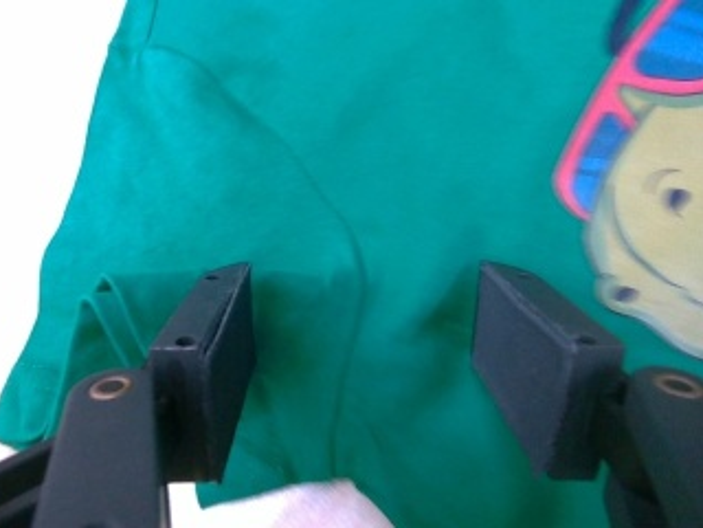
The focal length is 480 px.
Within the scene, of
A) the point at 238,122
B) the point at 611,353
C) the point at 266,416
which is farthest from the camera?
the point at 238,122

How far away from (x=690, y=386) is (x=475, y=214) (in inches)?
2.32

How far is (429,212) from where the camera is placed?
118mm

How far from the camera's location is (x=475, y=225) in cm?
11.4

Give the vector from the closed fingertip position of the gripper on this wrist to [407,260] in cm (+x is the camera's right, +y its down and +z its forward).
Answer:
(1.0, -0.8, 0.1)

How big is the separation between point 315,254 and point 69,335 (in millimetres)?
70

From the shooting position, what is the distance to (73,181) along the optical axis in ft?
0.510

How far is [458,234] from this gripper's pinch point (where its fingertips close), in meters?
0.026

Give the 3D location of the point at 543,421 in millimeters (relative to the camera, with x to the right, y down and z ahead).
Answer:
(30, 25, 77)

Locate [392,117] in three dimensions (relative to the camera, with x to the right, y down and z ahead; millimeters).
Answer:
(11, -39, 129)

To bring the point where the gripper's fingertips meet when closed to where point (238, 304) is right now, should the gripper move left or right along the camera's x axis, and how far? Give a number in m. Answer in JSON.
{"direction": "left", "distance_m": 0.026}

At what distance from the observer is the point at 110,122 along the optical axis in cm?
15.6

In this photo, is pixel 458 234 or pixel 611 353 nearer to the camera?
pixel 611 353

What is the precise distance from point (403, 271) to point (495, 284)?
0.026 m

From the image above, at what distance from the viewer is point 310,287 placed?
117 millimetres

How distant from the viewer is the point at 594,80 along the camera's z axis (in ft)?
0.369

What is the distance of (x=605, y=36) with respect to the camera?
0.372 feet

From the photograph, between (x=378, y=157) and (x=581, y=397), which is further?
(x=378, y=157)

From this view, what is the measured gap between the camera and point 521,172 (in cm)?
11.4

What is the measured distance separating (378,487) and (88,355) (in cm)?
8.1

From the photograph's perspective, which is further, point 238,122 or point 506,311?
point 238,122

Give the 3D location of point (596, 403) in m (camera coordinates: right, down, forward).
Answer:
(0.036, 0.021, 0.072)

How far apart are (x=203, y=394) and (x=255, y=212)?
0.066 m

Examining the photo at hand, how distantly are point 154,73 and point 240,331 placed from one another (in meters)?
0.109

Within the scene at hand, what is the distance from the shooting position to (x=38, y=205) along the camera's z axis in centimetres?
15.5

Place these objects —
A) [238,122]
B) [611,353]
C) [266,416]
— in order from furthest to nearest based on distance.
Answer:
[238,122] → [266,416] → [611,353]

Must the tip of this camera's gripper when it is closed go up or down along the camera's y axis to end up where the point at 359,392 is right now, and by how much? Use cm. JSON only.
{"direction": "down", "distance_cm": 2.1}
